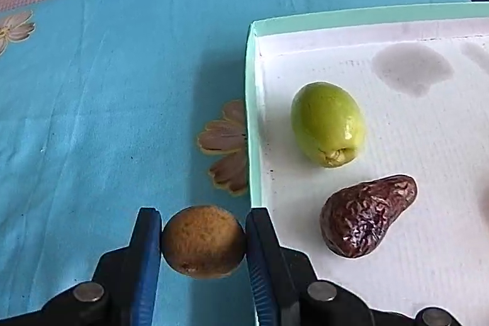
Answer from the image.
**Question:** Can I get the width of the green fruit at pixel column 328, row 123? No need to be exact.
**Answer:** It's about 4 cm across.

**Question:** Depth reading at the green fruit at pixel column 328, row 123? No need to be exact.
**Answer:** Maybe 19 cm.

